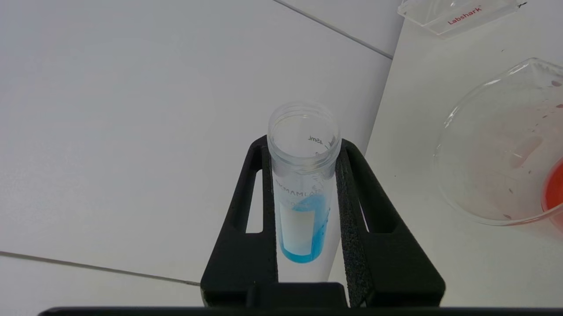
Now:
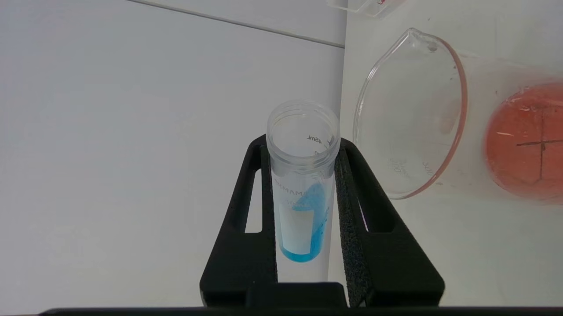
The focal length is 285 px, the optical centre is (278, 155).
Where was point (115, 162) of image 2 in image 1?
[147, 121]
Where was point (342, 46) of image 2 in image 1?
[390, 57]
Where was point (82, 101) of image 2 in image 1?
[126, 52]
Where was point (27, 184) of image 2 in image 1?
[55, 125]
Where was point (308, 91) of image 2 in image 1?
[348, 93]
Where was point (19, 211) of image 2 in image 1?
[41, 150]
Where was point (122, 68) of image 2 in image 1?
[173, 27]
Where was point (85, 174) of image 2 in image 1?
[115, 127]
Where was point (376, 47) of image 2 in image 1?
[431, 65]
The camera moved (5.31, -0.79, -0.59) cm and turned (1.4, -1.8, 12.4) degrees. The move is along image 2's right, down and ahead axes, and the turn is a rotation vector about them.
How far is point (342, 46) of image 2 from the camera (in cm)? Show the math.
Match in image 1: (390, 57)
Lens distortion: small
With the camera's turn undone = (390, 57) rotated by (-1.4, 1.8, -12.4) degrees = (376, 41)
Parallax in x = 376 − 342 = 34 px
Pixels from centre = 376 − 278 = 98 px
Depth = (focal length × move right − pixels from centre × move ahead) / parallax = (285 × 5.31 − 98 × (-0.59)) / 34 = (1513.35 − (-57.82)) / 34 = 1571.17 / 34 = 46.2 cm
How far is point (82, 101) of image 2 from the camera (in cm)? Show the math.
Match in image 1: (126, 52)
Lens distortion: small
With the camera's turn undone = (126, 52) rotated by (-1.4, 1.8, -12.4) degrees = (121, 95)
Parallax in x = 121 − 82 = 39 px
Pixels from centre = 121 − 278 = -157 px
Depth = (focal length × move right − pixels from centre × move ahead) / parallax = (285 × 5.31 − (-157) × (-0.59)) / 39 = (1513.35 − 92.63) / 39 = 1420.72 / 39 = 36.4 cm
